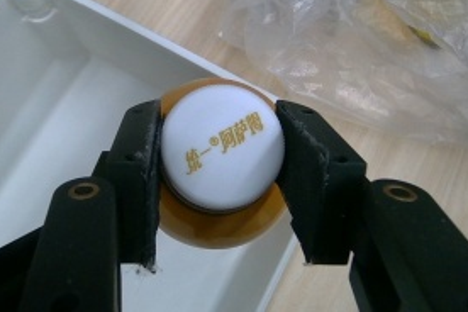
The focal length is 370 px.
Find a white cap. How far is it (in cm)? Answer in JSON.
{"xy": [222, 138], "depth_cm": 9.2}
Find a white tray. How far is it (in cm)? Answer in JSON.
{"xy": [2, 129], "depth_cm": 25.1}
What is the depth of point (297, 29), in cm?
21.0
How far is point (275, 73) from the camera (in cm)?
23.0
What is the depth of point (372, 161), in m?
0.248
